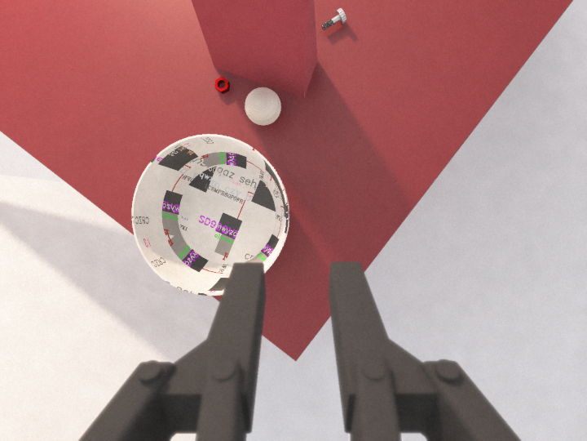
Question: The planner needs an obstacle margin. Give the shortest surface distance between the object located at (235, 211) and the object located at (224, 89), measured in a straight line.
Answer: 9 cm

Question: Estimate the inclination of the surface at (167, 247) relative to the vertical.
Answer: 21°

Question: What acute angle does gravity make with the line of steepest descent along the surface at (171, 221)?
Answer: 34°

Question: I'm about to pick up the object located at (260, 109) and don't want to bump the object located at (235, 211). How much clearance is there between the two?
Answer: 4 cm

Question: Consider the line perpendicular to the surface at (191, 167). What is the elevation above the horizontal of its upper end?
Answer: 30°

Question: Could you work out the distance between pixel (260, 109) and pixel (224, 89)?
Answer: 8 cm

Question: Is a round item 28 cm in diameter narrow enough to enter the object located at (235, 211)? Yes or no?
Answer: No

